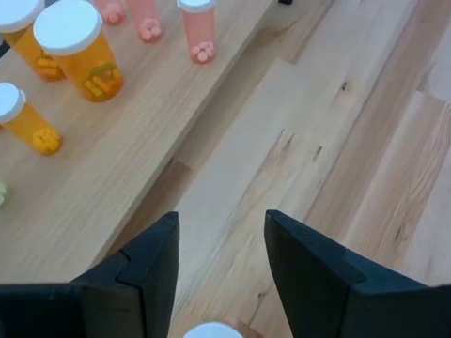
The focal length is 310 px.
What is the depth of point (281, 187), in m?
0.267
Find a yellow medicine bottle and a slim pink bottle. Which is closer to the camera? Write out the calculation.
Yellow medicine bottle: pixel (69, 34), depth: about 20.2 cm
Slim pink bottle: pixel (204, 27), depth: about 23.1 cm
Comparison: 20.2 < 23.1
Closer: yellow medicine bottle
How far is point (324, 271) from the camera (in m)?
0.066
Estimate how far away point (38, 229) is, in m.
0.225
